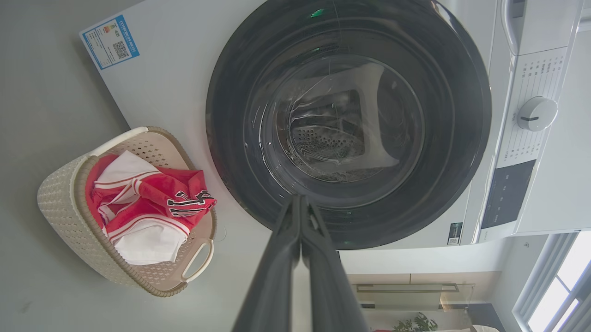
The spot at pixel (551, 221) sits 38.2 centimeters from the camera.
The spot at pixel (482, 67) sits 26.7 centimeters from the camera.
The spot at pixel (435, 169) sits 34.4 centimeters from the camera.
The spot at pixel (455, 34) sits 25.7 centimeters from the camera.
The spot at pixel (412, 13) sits 25.9 centimeters from the camera.
